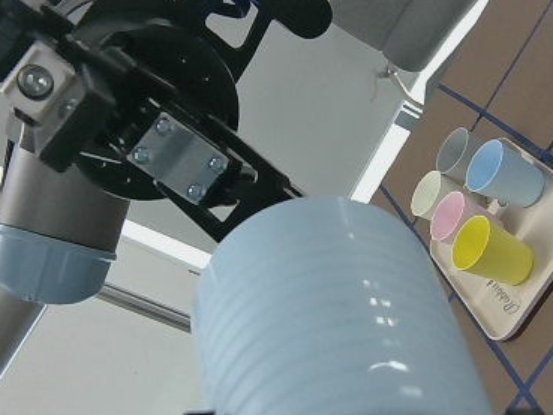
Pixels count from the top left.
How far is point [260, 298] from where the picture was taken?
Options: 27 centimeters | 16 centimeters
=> 16 centimeters
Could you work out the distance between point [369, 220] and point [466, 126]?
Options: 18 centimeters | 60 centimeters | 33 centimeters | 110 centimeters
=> 110 centimeters
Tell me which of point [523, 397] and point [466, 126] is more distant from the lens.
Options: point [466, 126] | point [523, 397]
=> point [466, 126]
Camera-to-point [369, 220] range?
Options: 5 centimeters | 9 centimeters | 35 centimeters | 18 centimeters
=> 18 centimeters
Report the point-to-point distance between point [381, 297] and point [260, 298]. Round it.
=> 3 centimeters.
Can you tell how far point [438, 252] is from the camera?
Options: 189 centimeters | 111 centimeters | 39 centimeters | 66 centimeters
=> 111 centimeters
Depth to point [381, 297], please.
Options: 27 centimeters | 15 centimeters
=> 15 centimeters
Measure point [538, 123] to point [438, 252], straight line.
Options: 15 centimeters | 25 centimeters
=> 25 centimeters
